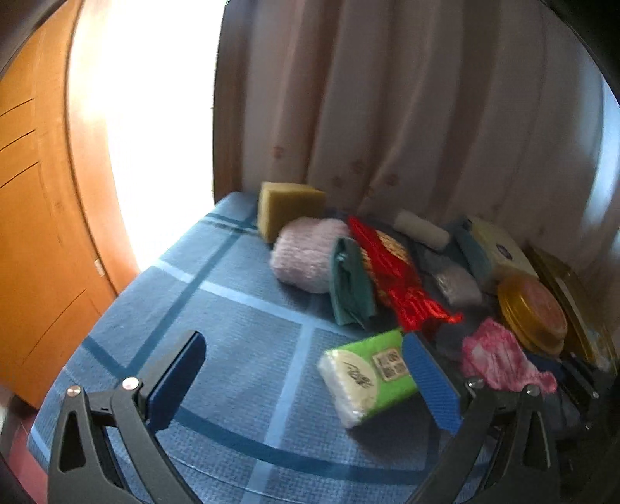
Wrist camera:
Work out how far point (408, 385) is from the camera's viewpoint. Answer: about 4.7 in
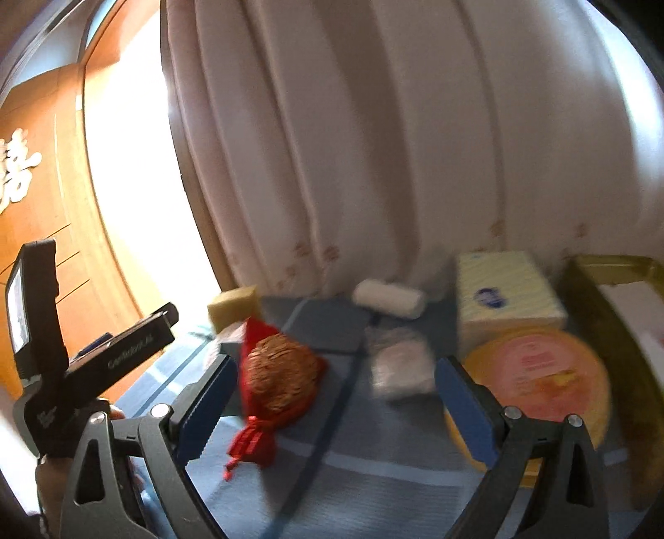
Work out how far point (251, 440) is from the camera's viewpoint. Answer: about 5.5 in
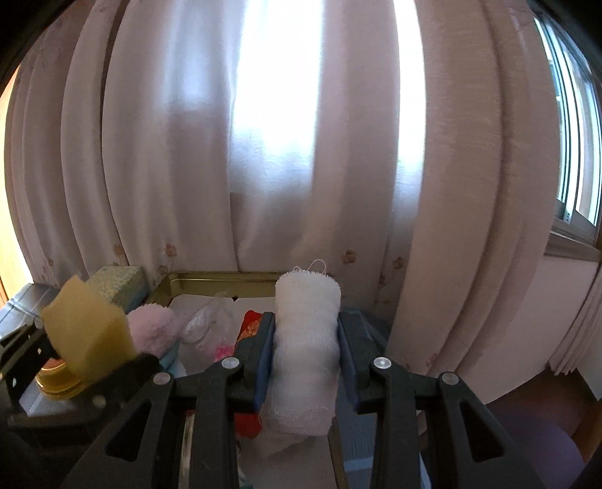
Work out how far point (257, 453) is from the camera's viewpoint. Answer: about 5.2 in
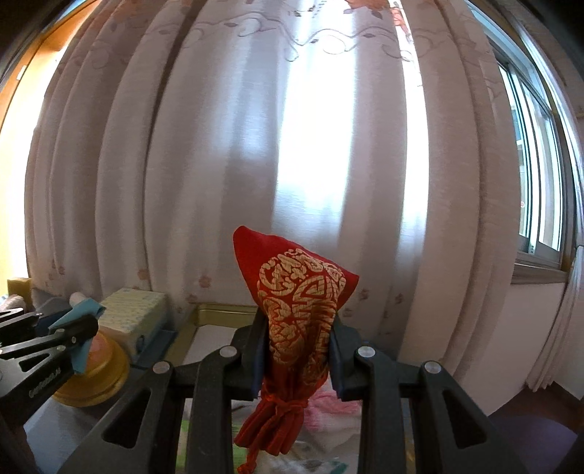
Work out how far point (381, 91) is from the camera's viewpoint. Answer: about 9.5 in
